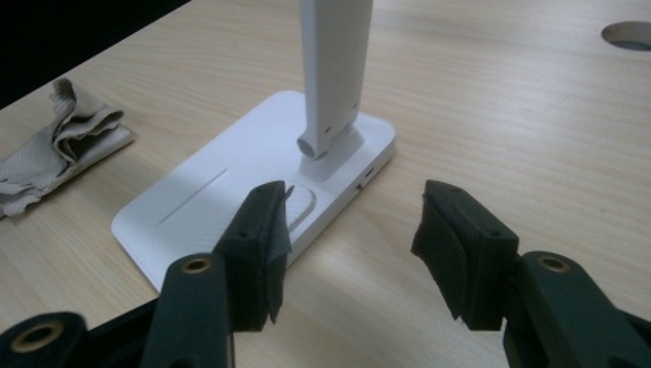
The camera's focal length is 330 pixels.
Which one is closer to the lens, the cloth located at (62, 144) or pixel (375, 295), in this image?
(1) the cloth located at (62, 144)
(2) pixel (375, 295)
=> 2
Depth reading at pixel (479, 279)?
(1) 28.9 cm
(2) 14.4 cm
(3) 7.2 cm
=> 3
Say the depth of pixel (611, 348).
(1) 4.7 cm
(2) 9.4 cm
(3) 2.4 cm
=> 1
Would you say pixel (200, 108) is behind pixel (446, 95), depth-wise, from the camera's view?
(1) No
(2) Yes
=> 2
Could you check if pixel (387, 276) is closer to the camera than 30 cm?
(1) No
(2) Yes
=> 2
